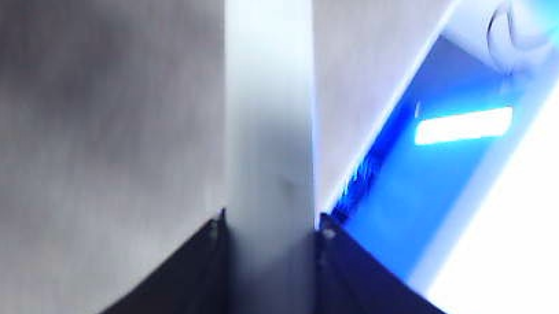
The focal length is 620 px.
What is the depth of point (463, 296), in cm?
24.2
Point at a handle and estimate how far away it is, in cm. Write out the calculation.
Location: (268, 96)
Endpoints: (227, 108), (314, 108)
Span in the image = 314 − 227 = 87 px
True span ≈ 1.6 cm
Distance = focal length × true span / span in the image = 620 × 1.6 / 87 = 11.4 cm
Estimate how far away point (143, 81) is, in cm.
23.0
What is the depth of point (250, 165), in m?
0.114
